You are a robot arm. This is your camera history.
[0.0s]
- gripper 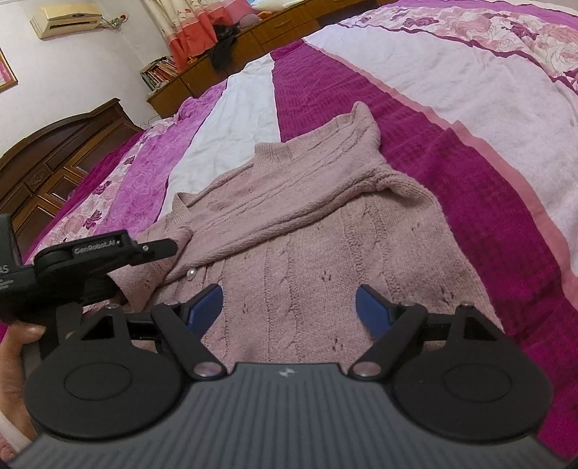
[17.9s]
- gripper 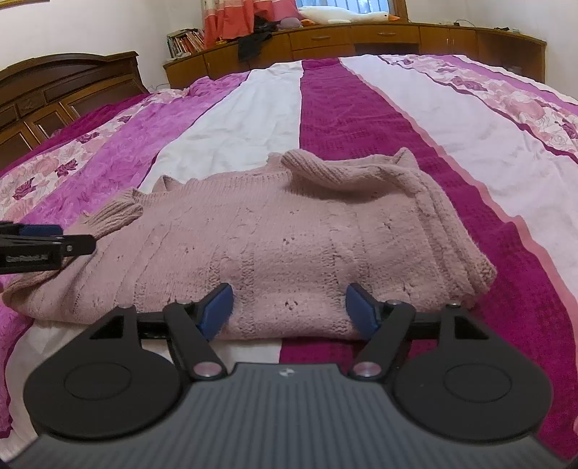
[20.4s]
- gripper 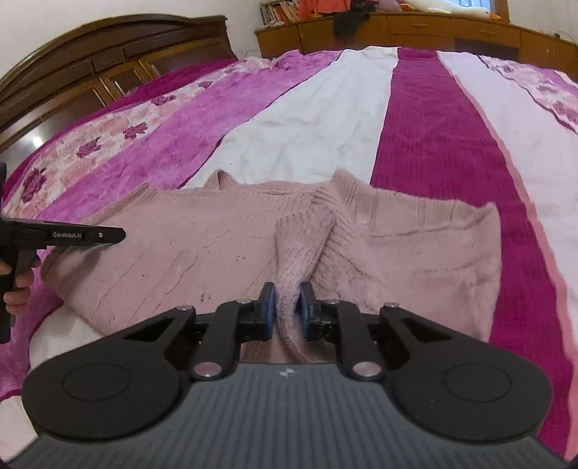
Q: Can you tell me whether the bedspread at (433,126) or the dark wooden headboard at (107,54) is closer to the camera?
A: bedspread
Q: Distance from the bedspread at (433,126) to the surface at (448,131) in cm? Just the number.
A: 2.8
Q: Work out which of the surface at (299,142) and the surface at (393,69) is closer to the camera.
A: surface at (299,142)
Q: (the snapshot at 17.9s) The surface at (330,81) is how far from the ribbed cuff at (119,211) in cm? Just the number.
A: 67.9
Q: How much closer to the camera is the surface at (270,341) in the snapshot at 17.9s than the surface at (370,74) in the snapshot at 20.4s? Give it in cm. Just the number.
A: 53.9
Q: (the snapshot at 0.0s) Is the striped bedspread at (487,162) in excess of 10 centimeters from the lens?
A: Yep.
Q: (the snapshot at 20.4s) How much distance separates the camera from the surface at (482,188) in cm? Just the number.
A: 23.5
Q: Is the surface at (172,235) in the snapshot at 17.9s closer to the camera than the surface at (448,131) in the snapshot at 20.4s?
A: Yep.
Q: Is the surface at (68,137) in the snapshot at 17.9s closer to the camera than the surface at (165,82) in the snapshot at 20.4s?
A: Yep.
